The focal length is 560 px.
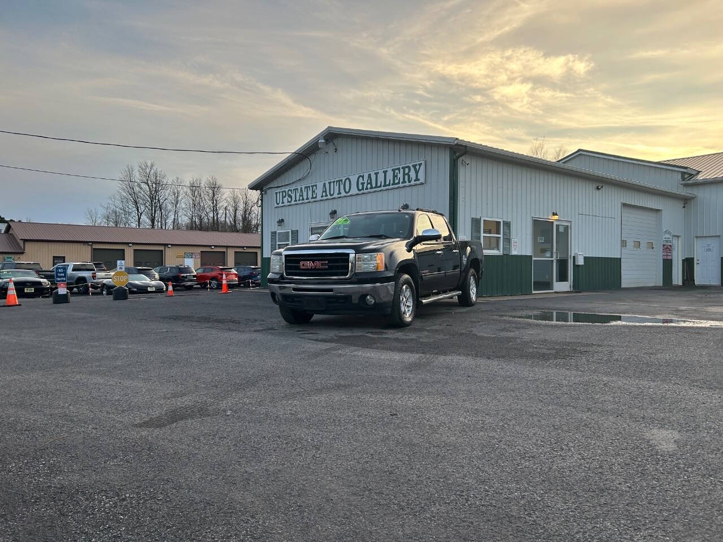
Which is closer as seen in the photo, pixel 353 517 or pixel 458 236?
pixel 353 517

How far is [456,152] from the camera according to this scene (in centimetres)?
1598

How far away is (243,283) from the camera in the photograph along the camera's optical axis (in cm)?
3434

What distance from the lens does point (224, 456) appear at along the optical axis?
348 centimetres

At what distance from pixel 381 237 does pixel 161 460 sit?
7.02 m

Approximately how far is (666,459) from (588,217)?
19179mm

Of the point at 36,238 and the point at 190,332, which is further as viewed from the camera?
the point at 36,238

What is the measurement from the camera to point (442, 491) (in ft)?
9.67

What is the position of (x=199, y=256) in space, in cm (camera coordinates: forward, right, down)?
(5291, -1542, -137)

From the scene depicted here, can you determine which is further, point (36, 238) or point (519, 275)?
point (36, 238)

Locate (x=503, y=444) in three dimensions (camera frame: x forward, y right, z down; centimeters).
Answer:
(362, 93, 113)

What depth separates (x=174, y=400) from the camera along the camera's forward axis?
16.0ft

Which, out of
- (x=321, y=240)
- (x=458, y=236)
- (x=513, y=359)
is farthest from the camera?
(x=458, y=236)

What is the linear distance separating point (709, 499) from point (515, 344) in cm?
479

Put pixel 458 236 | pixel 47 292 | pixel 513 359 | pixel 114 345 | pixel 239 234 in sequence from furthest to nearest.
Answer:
pixel 239 234 > pixel 47 292 > pixel 458 236 > pixel 114 345 > pixel 513 359

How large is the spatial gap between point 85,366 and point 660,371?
251 inches

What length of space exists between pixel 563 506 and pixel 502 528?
406 millimetres

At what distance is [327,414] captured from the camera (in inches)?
171

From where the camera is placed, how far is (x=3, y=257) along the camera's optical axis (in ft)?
143

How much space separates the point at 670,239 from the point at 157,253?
41.2 m

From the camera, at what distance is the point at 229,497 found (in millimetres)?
2904

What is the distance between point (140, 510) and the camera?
2770 mm

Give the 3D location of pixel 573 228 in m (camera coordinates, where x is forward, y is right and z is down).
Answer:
(20.30, 7.75, -1.54)
